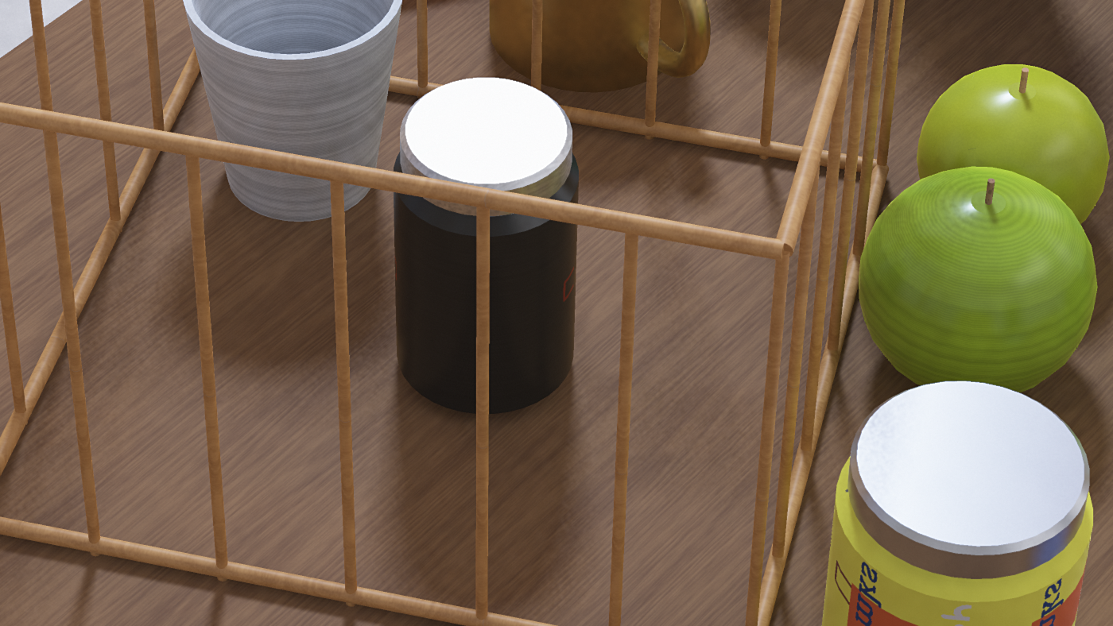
The z-distance from the camera to the jar at (x=523, y=249) is 1.2m.
For the spot at (x=1018, y=527) versus the spot at (x=994, y=156), closer to the camera is the spot at (x=1018, y=527).
The cup at (x=296, y=90) has a depth from the camera of 1.3m.
The distance from the camera to the spot at (x=1075, y=584) is 1.1m.
